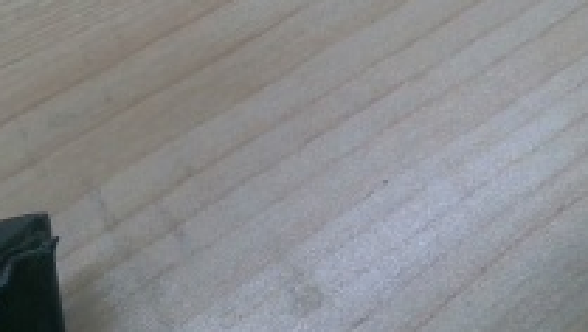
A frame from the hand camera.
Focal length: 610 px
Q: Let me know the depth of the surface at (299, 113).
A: Around 11.8cm
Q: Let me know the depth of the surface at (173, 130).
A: Around 11.6cm
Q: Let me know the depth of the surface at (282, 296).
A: Around 10.1cm
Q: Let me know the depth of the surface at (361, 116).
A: Around 11.7cm
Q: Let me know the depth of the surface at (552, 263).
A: Around 10.3cm
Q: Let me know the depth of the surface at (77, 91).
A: Around 12.0cm
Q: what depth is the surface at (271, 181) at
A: Around 11.1cm
